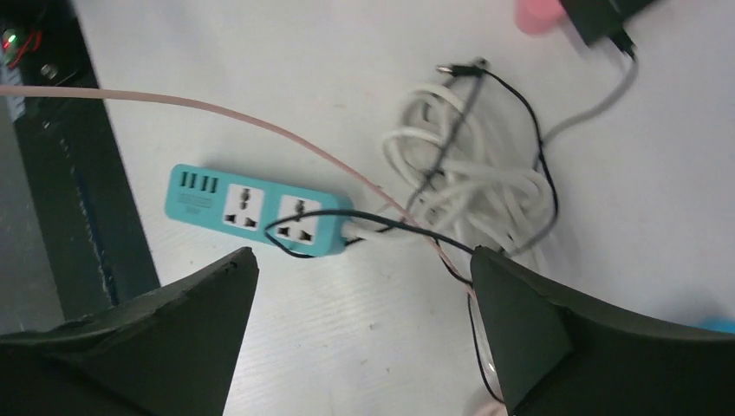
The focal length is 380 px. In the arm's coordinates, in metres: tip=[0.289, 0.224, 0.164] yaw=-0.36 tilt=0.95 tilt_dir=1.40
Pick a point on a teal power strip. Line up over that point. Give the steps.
Teal power strip: pixel (220, 201)
Going straight down, the gripper lands at: (415, 242)
Offset right in the picture: about -0.156 m
Offset up in the picture: about 0.033 m
Picture right, in the arm's axes = (cos(yaw), sin(yaw)) = (cos(-0.36), sin(-0.36)) = (0.936, -0.352)
Picture up, in the arm's axes = (-sin(yaw), cos(yaw)) = (0.352, 0.936)
Move = offset right * picture right + offset up * picture up = -0.156 * (0.936, -0.352) + 0.033 * (0.352, 0.936) = (-0.134, 0.086) m
Goal = tip + move = (0.289, 0.224) + (-0.134, 0.086) = (0.155, 0.310) m
Length of the move = sqrt((-0.134)^2 + 0.086^2) = 0.159 m
Lined up already (within 0.02 m)? 0.159 >= 0.02, so no
